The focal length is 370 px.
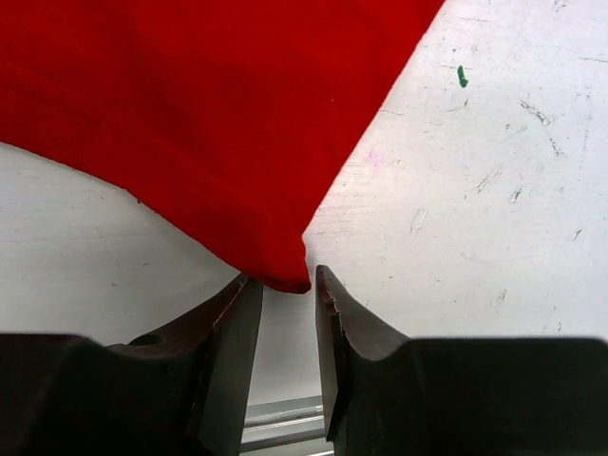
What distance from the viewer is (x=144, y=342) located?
73mm

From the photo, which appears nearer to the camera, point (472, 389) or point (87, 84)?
point (472, 389)

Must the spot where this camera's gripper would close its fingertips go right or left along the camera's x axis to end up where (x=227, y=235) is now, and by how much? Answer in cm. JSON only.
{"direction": "left", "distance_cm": 2.3}

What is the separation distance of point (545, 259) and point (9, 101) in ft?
0.771

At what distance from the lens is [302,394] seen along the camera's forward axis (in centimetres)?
18.4

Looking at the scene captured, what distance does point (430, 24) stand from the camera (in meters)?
0.132

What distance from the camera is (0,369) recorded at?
3.2 cm

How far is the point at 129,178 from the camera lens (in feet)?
0.407

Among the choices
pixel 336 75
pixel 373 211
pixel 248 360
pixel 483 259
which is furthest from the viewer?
pixel 483 259

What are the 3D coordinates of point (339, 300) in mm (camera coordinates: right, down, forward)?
(10, 19, 104)

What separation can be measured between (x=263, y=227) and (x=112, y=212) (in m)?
0.053

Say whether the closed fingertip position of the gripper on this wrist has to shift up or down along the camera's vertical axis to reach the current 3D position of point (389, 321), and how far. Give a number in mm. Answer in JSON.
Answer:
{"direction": "down", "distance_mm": 26}

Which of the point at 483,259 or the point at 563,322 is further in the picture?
the point at 563,322

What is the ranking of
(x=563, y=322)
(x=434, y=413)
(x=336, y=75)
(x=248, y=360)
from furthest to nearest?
(x=563, y=322) > (x=336, y=75) > (x=248, y=360) > (x=434, y=413)

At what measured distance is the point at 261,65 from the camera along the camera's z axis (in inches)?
4.83

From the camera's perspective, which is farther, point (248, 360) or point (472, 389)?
point (248, 360)

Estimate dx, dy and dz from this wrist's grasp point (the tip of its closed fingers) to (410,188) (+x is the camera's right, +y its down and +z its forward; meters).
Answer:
(0.051, -0.035, 0.006)

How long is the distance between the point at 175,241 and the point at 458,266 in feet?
0.424

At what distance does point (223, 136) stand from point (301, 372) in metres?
0.115

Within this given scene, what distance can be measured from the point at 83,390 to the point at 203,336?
0.042m

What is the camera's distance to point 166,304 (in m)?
0.147

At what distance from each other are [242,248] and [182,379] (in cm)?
9.2

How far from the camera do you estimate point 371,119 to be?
0.140 meters

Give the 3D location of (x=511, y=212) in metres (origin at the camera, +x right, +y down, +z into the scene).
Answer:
(0.098, -0.010, 0.175)

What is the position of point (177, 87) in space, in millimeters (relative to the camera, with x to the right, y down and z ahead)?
(-41, -47, 118)

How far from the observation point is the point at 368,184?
0.492 ft

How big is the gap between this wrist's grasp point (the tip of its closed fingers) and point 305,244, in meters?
0.014
